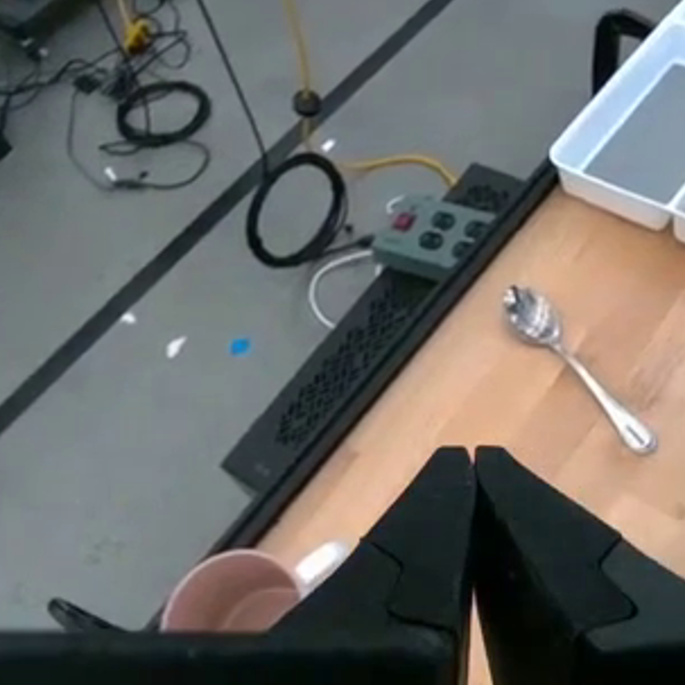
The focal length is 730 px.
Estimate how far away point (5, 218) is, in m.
2.133
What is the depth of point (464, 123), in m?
2.003
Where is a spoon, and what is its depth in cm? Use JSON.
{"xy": [532, 317], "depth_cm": 61.9}
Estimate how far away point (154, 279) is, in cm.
190.6
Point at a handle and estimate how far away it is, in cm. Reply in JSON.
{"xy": [638, 437], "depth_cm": 56.5}
